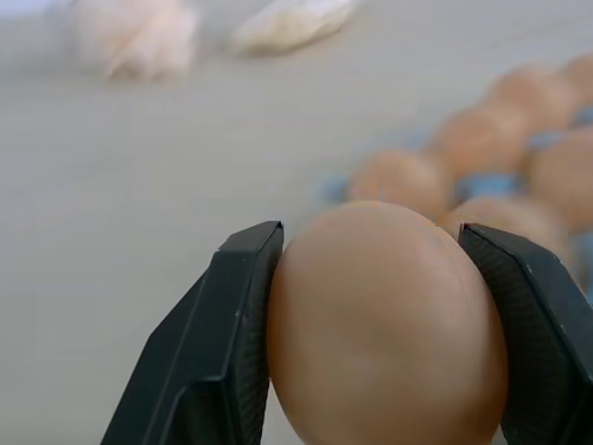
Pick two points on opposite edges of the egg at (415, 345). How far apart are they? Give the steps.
Actual size ≈ 3.9 cm
Endpoints: (268, 345), (504, 345)
Size in pixels = 504 − 268 = 236 px
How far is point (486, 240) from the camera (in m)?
0.09
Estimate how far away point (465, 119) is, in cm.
19.8
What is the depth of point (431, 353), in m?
0.07
